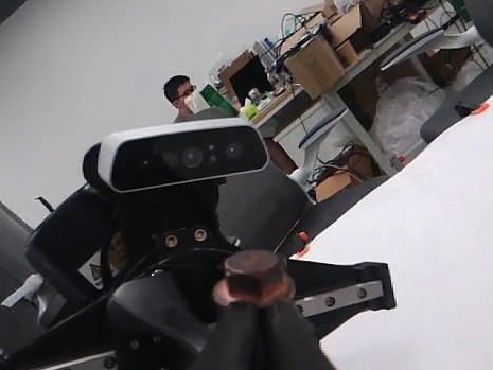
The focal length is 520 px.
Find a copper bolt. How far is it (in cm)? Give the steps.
Location: (257, 278)
Edges: (225, 277), (288, 277)
Apparent span = 288 - 225 = 63 px
Real span ~ 1.5 cm
Distance = focal length * real span / apparent span = 520 * 1.5 / 63 = 12.4 cm
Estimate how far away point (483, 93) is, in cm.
142.3
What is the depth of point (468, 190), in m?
0.504
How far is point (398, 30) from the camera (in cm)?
191.9
